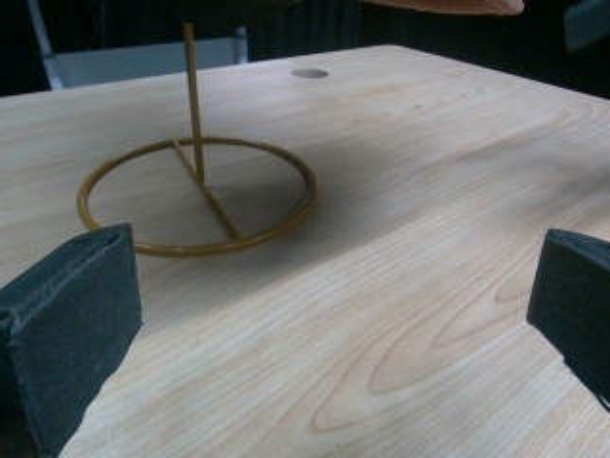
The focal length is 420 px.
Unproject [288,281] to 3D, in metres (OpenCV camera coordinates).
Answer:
(-0.009, 0.027, 0.216)

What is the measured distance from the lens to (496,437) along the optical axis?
0.151 metres

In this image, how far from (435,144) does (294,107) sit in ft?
0.503

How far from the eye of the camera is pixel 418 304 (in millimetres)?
206

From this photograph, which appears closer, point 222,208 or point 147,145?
point 222,208

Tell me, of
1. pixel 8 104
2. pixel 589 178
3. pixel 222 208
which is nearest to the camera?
pixel 222 208

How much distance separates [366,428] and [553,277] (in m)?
0.096

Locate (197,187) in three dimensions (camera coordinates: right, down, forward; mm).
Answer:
(-76, -29, 291)

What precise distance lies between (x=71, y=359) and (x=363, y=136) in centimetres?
34.7

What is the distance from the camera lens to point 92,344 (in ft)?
0.239

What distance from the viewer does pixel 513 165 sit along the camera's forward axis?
34.4 centimetres

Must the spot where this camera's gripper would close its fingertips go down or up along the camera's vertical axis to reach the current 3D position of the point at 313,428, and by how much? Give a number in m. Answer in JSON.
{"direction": "down", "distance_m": 0.065}

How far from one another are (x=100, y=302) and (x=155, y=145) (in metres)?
0.289

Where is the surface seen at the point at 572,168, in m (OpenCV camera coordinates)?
(0.220, -0.049, 0.343)

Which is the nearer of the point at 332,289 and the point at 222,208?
the point at 332,289

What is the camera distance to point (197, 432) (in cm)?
14.7

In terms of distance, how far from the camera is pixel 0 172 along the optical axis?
0.986 ft

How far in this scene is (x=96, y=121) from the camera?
0.391 m

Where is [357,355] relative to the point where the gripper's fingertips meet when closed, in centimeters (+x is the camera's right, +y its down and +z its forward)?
(1.5, 4.7, 6.4)

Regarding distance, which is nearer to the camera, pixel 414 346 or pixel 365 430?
pixel 365 430

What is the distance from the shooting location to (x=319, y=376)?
169 mm

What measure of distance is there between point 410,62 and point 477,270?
0.488 metres

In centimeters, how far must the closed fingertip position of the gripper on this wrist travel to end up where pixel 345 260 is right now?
12.0

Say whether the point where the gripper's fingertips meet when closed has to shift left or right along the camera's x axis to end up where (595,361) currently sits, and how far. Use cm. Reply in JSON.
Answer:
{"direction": "right", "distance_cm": 4.6}

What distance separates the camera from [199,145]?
10.83 inches

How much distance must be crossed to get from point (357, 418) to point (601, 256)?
10.8cm

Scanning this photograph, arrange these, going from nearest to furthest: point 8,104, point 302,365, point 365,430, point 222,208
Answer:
point 365,430, point 302,365, point 222,208, point 8,104
